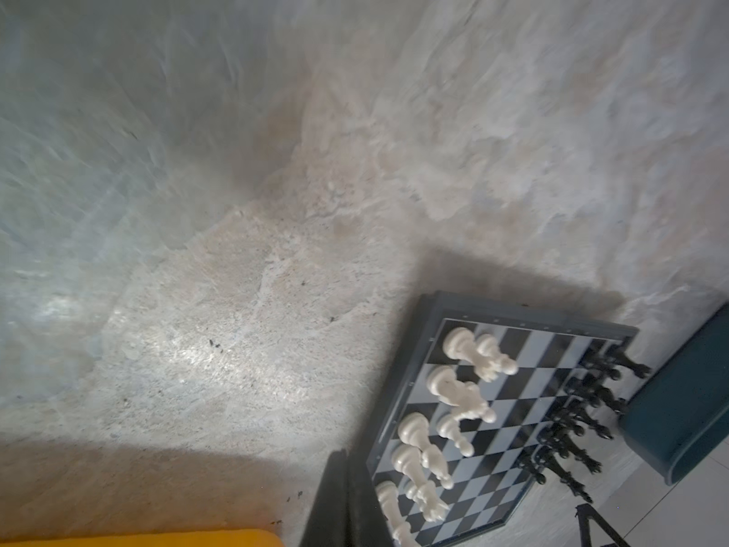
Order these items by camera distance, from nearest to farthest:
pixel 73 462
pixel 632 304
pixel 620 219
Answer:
pixel 73 462
pixel 620 219
pixel 632 304

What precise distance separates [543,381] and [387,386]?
14.5 cm

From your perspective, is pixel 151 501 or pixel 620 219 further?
pixel 620 219

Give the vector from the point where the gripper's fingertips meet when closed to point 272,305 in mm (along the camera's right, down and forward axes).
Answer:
(-36, -42, 50)

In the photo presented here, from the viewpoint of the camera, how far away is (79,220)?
0.317 feet

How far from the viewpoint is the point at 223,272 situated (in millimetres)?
125

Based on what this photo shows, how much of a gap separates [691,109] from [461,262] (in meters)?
0.195

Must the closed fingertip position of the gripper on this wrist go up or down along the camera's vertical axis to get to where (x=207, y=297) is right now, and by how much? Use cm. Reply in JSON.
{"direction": "up", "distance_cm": 4.6}

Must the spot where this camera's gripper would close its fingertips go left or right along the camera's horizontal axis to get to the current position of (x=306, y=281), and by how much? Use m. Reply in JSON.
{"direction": "left", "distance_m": 0.020}

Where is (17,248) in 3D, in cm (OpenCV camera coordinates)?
(-11.4, -0.8, 9.1)

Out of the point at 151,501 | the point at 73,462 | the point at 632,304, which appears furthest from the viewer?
the point at 632,304

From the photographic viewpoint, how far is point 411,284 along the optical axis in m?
0.177

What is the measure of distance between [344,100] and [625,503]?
37.23 inches

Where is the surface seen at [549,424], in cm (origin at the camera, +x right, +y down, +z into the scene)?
(17.3, 13.4, 29.6)

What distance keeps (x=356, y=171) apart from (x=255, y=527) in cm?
22.3

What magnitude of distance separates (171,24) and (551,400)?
1.105ft

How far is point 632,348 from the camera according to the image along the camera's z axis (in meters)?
0.363

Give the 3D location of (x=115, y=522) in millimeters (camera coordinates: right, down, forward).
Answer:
(-132, 124, 144)

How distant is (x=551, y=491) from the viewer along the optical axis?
0.456 m

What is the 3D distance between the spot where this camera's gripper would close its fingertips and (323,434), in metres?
0.109

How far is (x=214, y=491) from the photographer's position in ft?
0.546

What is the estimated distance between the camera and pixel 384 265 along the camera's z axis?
16.3 centimetres

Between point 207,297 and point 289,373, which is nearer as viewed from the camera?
point 207,297

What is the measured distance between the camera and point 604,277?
0.273 metres

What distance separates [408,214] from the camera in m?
0.157

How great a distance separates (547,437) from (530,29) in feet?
1.001

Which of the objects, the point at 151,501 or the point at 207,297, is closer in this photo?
the point at 207,297
